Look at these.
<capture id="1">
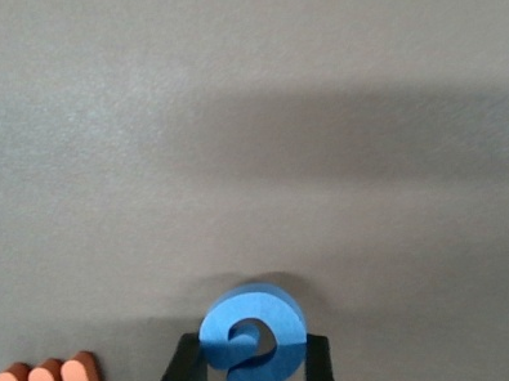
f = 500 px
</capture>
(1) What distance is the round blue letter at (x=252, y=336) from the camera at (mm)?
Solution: 148
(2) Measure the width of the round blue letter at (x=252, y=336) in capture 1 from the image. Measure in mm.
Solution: 32
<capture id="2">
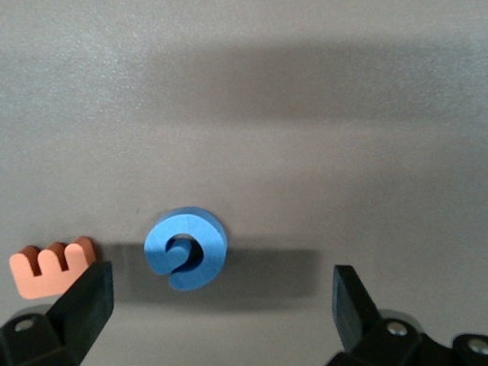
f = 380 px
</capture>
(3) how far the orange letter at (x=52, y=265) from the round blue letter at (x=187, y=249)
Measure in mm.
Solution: 55
